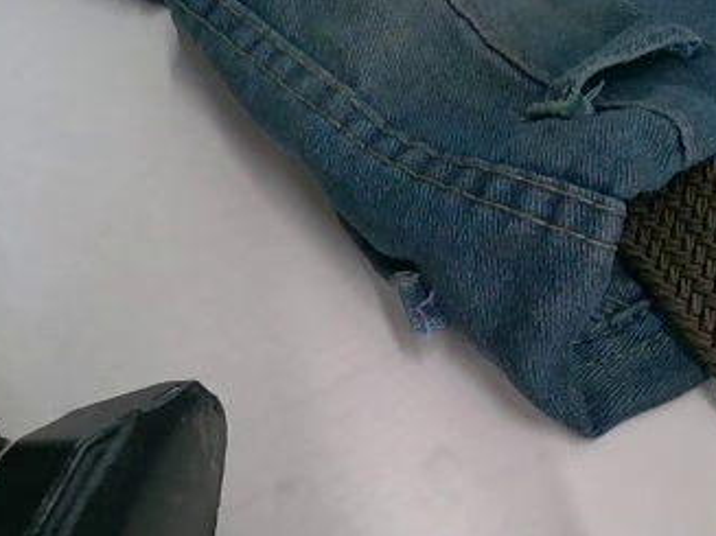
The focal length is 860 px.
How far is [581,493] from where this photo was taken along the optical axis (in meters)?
0.175

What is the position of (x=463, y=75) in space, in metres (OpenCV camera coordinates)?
(0.025, -0.045, 0.202)

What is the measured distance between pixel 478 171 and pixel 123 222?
0.322 feet

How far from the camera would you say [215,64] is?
23.2 centimetres

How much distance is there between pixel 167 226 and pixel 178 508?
0.153 meters

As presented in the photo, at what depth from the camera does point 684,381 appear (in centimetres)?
18.1

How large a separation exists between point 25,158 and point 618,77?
15.7cm

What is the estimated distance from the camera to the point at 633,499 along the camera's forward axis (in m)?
0.173

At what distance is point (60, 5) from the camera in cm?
27.6

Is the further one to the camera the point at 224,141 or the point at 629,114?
the point at 224,141

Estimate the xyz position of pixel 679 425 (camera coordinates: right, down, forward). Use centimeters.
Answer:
(7.0, 3.4, 18.0)

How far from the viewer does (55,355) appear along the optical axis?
20.8 centimetres

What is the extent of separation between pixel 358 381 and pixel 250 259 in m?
0.045

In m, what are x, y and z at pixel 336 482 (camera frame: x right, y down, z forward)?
(-0.005, 0.046, 0.183)

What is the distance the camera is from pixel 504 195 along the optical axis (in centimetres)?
17.6

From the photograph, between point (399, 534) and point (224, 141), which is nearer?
point (399, 534)

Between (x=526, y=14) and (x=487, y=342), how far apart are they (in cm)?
8.7

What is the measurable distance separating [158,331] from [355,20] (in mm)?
91

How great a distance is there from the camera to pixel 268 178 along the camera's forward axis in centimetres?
23.2

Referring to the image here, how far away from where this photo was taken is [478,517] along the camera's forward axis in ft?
0.575
